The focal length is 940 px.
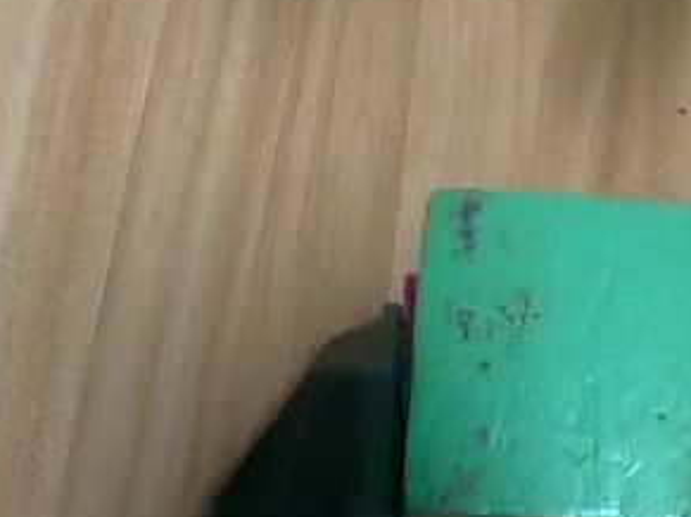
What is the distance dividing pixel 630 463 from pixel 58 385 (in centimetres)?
12.8

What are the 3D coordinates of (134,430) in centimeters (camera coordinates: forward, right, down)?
(18.6, -3.9, 3.3)

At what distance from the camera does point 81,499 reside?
18.2cm

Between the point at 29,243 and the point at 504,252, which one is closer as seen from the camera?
the point at 504,252

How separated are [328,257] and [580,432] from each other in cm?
10.5

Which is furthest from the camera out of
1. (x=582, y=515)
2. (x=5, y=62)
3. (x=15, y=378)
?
(x=5, y=62)

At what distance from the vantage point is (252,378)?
0.188 m

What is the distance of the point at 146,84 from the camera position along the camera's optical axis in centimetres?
21.7

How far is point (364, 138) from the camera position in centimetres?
20.7

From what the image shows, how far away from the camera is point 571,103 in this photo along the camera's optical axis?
0.678ft

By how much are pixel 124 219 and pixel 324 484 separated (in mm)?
129

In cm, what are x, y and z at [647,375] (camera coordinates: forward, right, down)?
(9.9, 3.3, 1.3)

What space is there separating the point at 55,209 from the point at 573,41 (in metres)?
0.118

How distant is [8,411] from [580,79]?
0.137m

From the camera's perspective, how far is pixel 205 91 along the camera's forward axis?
0.215 metres

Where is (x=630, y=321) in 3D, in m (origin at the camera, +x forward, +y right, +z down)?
(0.101, 0.032, 0.007)

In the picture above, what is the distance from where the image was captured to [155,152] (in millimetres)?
210

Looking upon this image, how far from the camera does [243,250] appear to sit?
0.199 meters

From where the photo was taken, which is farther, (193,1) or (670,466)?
(193,1)

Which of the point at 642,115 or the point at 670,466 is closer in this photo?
the point at 670,466

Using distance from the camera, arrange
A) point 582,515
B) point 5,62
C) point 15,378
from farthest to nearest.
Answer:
point 5,62, point 15,378, point 582,515

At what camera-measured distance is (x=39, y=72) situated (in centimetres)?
22.0
